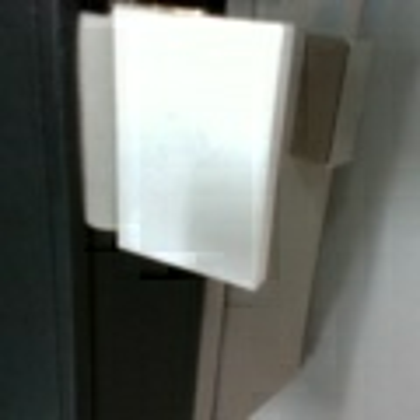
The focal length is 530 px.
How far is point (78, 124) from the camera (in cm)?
10.3
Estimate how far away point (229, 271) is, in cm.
9.3
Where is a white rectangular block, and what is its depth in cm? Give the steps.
Position in the image: (204, 106)
Edge pixels: (179, 262), (207, 19)
Apparent span = sqrt((207 - 179)^2 + (262 - 19)^2) = 245 px
Actual span ≈ 4.2 cm
Depth = focal length * actual span / apparent span = 530 * 4.2 / 245 = 9.1 cm
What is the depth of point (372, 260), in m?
0.200
